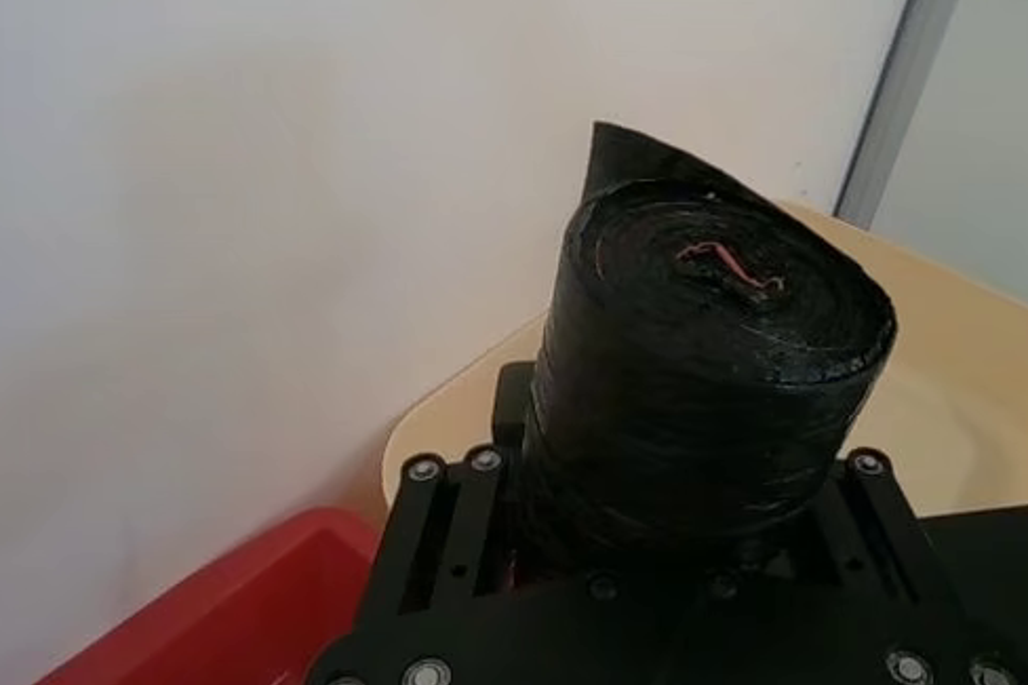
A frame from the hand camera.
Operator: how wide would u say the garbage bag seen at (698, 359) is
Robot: The garbage bag seen at (698, 359) measures 4.7 cm across.
